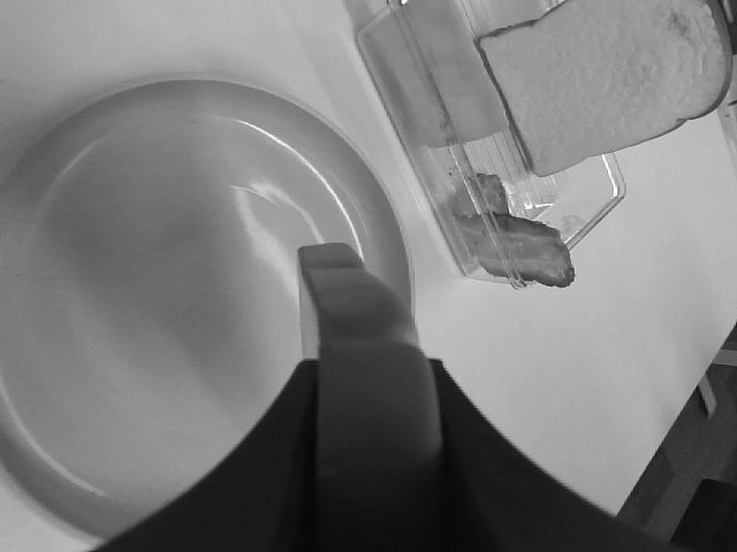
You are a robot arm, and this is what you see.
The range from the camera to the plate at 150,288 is 261 millimetres.
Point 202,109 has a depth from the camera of 269 millimetres.
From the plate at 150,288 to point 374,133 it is 162 millimetres.
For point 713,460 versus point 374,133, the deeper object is point 713,460.
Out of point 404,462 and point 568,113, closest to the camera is point 404,462.
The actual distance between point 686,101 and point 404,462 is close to 338 millimetres.
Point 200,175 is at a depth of 277 millimetres.
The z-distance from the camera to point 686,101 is 338 millimetres.
